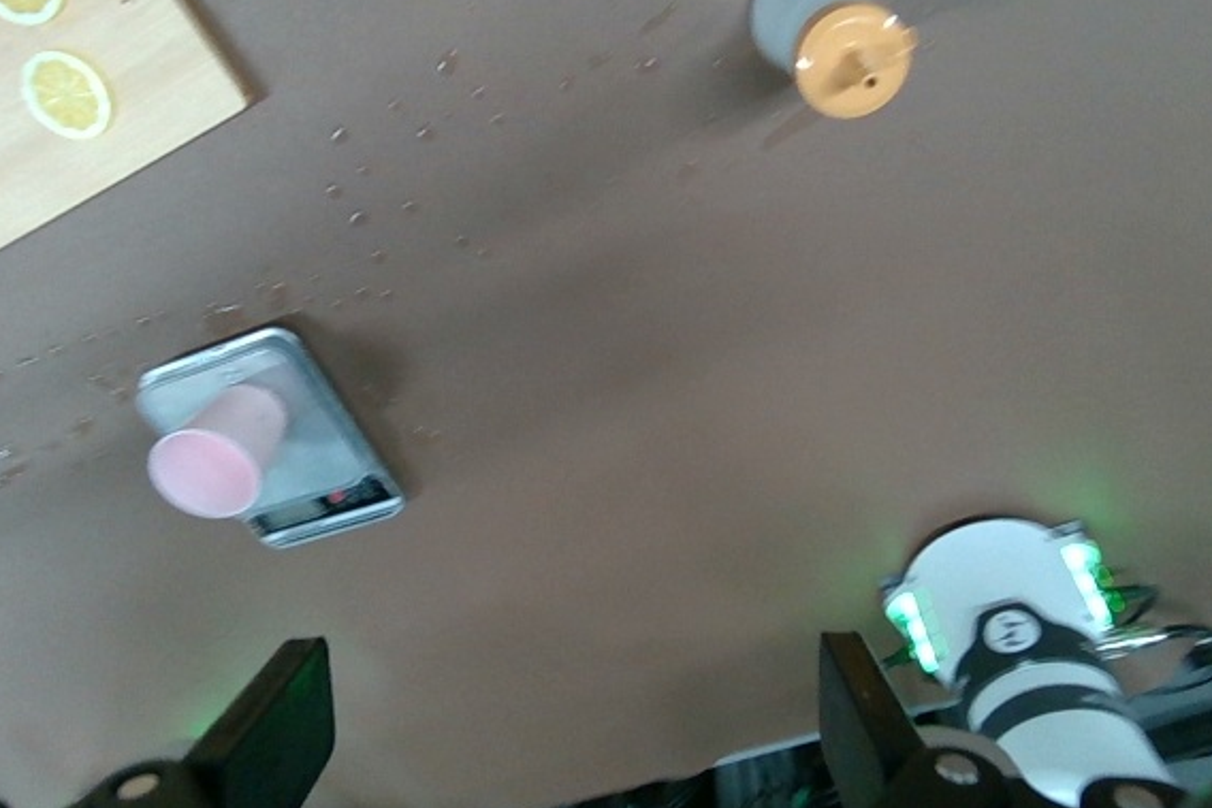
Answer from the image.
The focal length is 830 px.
- Length of the cup @ (208, 467) (longest side)? No need to be exact.
- 4 inches
- Check whether the cup @ (208, 467) measures more than 4 inches from side to side.
- No
- Let me know the depth of the cup @ (208, 467). No need to be exact.
- 23 inches
